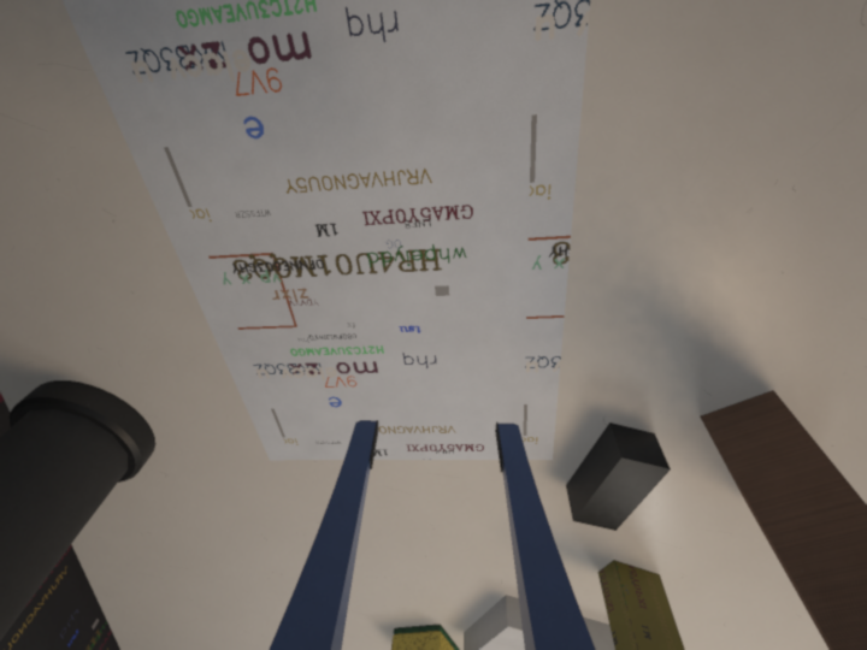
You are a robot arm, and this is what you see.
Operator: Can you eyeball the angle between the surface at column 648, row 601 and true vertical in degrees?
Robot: 0
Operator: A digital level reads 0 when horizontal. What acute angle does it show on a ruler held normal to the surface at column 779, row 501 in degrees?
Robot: 0
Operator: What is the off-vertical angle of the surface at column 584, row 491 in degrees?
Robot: 0
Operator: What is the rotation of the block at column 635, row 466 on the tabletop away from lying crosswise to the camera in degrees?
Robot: 76
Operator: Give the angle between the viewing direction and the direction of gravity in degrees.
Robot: 35
